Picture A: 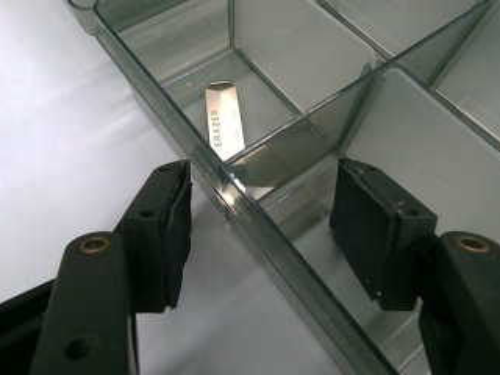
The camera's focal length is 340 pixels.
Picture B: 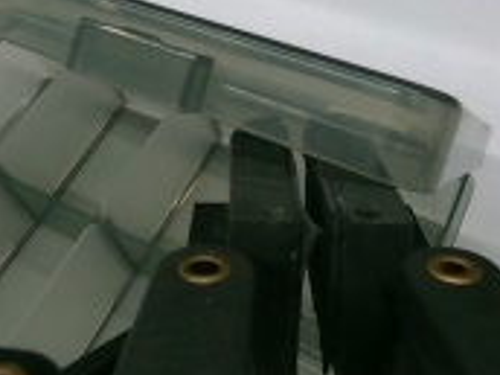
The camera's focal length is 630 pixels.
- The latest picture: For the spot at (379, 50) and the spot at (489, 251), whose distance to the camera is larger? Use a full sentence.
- For the spot at (379, 50) versus the spot at (489, 251), the deeper object is the spot at (379, 50).
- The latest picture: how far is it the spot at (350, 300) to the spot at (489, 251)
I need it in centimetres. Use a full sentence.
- As the crow flies, the spot at (350, 300) to the spot at (489, 251) is 16.1 centimeters.
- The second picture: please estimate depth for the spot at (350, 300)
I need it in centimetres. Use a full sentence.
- Judging by eye, the spot at (350, 300) is 7.6 centimeters from the camera.
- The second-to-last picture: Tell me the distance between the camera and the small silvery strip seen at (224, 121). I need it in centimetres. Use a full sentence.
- The depth of the small silvery strip seen at (224, 121) is 11.9 centimeters.
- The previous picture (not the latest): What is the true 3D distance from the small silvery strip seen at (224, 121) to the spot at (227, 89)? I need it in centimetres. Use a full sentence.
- The actual distance between the small silvery strip seen at (224, 121) and the spot at (227, 89) is close to 1.4 centimeters.
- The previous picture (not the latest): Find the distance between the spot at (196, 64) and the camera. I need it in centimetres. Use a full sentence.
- The z-distance from the camera to the spot at (196, 64) is 13.8 centimeters.
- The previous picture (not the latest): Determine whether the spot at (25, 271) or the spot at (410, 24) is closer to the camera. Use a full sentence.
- Comparing how far the spot at (25, 271) and the spot at (410, 24) are from the camera, the nearer is the spot at (25, 271).
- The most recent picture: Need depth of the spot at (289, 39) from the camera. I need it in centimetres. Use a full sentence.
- The picture puts the spot at (289, 39) at a depth of 28.2 centimeters.
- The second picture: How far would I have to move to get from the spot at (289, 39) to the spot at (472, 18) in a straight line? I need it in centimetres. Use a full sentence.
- The segment joining the spot at (289, 39) and the spot at (472, 18) has a length of 8.1 centimeters.
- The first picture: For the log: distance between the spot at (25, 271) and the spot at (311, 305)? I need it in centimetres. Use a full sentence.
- distance from the spot at (25, 271) to the spot at (311, 305) is roughly 8.8 centimeters
